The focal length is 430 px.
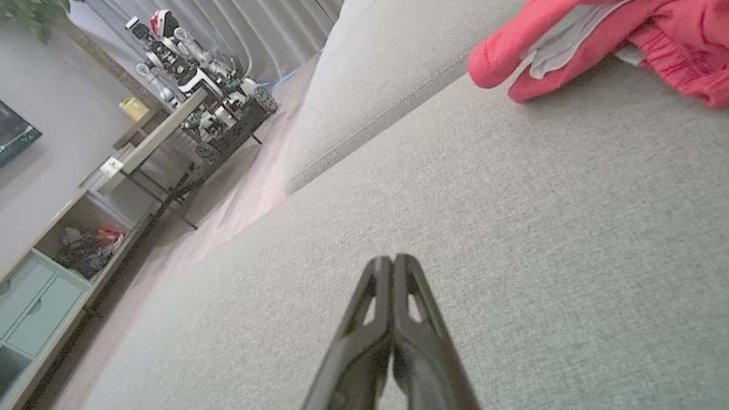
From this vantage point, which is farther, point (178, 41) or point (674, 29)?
point (178, 41)

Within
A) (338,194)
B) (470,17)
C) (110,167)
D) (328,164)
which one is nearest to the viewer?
(338,194)

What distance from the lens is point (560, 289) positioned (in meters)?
0.197

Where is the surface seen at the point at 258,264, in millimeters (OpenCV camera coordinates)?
(-104, 60, 440)

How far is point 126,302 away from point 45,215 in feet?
2.634

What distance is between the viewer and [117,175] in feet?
7.689

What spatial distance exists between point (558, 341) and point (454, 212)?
4.39 inches

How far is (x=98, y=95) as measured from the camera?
3.319 m

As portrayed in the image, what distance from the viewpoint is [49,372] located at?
2.357 metres

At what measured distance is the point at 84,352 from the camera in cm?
222.5

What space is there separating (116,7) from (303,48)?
5.455ft

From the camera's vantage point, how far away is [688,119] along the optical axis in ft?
0.679

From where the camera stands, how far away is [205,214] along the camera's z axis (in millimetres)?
2460

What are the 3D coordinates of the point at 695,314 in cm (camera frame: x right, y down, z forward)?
(12.4, 4.1, 15.6)

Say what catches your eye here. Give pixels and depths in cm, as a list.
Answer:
- low cabinet [3,327]: 206.8 cm

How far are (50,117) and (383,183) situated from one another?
10.916 ft

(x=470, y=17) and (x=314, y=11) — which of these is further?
(x=314, y=11)

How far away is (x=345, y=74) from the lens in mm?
818
